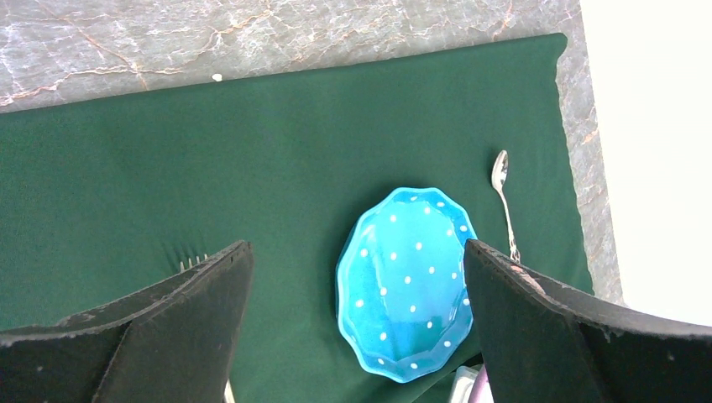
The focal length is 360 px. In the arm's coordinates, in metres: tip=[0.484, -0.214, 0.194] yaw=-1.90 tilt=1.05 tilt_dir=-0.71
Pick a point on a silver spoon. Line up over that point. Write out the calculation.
Silver spoon: at (500, 167)
Where the gripper would land: (246, 236)
Gap right in the image ≈ 0.323 m
Gap up in the image ≈ 0.080 m
Image right, in the arm's axes = (cos(yaw), sin(yaw)) = (cos(-1.90), sin(-1.90)) = (-0.323, -0.946)
Image up, in the arm's axes = (-sin(yaw), cos(yaw)) = (0.946, -0.323)
Move = gap right * image right + gap up * image up = 0.323 * (-0.323, -0.946) + 0.080 * (0.946, -0.323) = (-0.029, -0.331) m
New position = tip + move = (0.484, -0.214) + (-0.029, -0.331) = (0.455, -0.545) m
Distance to move = sqrt((-0.029)^2 + (-0.331)^2) = 0.332 m
Lined up before moving (within 0.02 m)? 0.332 >= 0.02, so no
